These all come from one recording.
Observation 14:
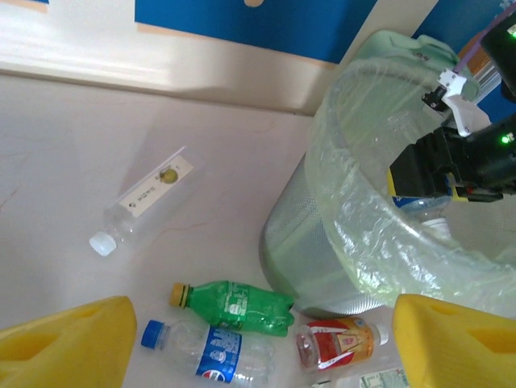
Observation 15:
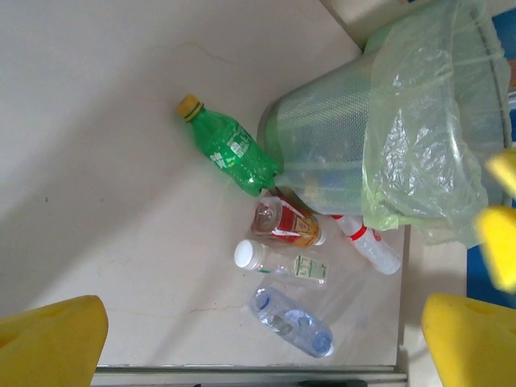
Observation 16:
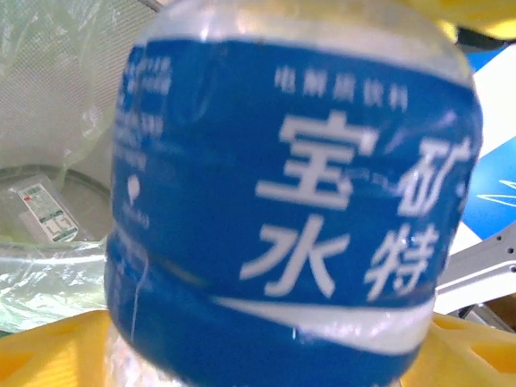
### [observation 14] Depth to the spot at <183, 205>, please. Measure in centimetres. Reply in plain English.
The depth of the spot at <183, 205> is 51.4 centimeters.

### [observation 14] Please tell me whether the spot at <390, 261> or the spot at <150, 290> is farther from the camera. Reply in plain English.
Of the spot at <390, 261> and the spot at <150, 290>, the one farther from the camera is the spot at <150, 290>.

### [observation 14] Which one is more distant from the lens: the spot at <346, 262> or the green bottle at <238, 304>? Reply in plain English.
Of the spot at <346, 262> and the green bottle at <238, 304>, the one with the larger depth is the green bottle at <238, 304>.

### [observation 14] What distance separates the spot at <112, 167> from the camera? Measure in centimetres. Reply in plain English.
The spot at <112, 167> has a depth from the camera of 51.2 centimeters.

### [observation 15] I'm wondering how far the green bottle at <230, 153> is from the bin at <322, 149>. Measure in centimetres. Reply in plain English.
The segment joining the bin at <322, 149> and the green bottle at <230, 153> has a length of 11.8 centimeters.

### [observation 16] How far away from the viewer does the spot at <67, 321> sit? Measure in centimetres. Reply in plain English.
The range from the camera to the spot at <67, 321> is 8.2 centimeters.

